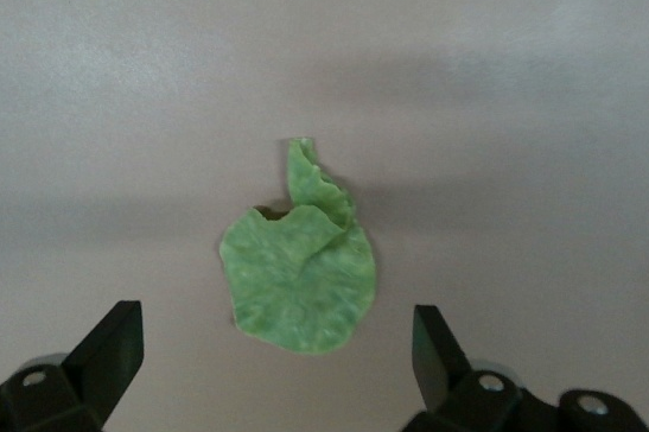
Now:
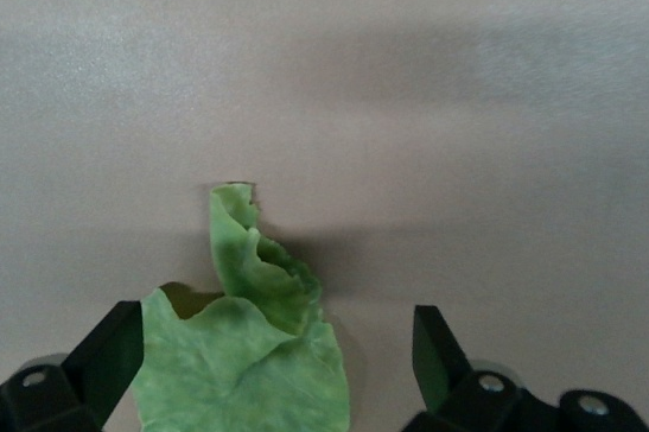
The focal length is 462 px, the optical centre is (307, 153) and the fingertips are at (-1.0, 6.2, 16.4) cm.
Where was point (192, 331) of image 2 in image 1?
[274, 233]
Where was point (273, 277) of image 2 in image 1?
[330, 192]
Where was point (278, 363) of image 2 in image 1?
[329, 255]
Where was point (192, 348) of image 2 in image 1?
[272, 247]
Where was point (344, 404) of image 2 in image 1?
[372, 278]
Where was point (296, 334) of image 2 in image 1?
[344, 229]
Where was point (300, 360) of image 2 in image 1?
[344, 250]
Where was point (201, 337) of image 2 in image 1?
[282, 236]
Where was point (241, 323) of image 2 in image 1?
[311, 222]
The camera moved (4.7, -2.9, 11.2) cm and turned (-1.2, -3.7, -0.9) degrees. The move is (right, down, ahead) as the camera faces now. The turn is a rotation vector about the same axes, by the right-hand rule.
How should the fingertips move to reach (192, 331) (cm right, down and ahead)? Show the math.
Same point in image 1: (274, 233)
Lens distortion: small
Without the rotation = (274, 233) rotated by (1.2, 3.7, 0.9) degrees = (303, 223)
Shift in x = 303 − 192 = 111 px
Pixels from centre = 303 − 307 = -4 px
Depth = (focal length × move right − pixels from centre × move ahead) / shift = (462 × 4.7 − (-4) × 11.2) / 111 = (2171.4 − (-44.8)) / 111 = 2216.2 / 111 = 20.0 cm
Right of the camera = (x − centre x) × depth / focal length = (192 − 307) × 20.0 / 462 = -5.0 cm
Down from the camera = (y − centre y) × depth / focal length = (331 − 153) × 20.0 / 462 = 7.7 cm
From the fingertips = (right, down, depth) − fingertips = (-5.0, 7.7, 20.0) − (-1.0, 6.2, 16.4) = (-4.0, 1.5, 3.6) cm
Would closing now pinch that exact spot? no
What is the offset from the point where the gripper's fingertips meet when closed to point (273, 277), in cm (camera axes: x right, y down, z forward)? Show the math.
Same point in image 1: (330, 192)
Lens distortion: small
Without the rotation = (330, 192) rotated by (1.2, 3.7, 0.9) degrees = (359, 183)
Shift in y = 183 − 277 = -94 px
Pixels from centre = 183 − 153 = 30 px
Depth = (focal length × move down − pixels from centre × move ahead) / shift = (462 × (-2.9) − 30 × 11.2) / (-94) = (-1339.8 − 336) / (-94) = -1675.8 / (-94) = 17.8 cm
Right of the camera = (x − centre x) × depth / focal length = (273 − 307) × 17.8 / 462 = -1.3 cm
Down from the camera = (y − centre y) × depth / focal length = (277 − 153) × 17.8 / 462 = 4.8 cm
From the fingertips = (right, down, depth) − fingertips = (-1.3, 4.8, 17.8) − (-1.0, 6.2, 16.4) = (-0.3, -1.4, 1.4) cm
Would closing now pinch that exact spot? no
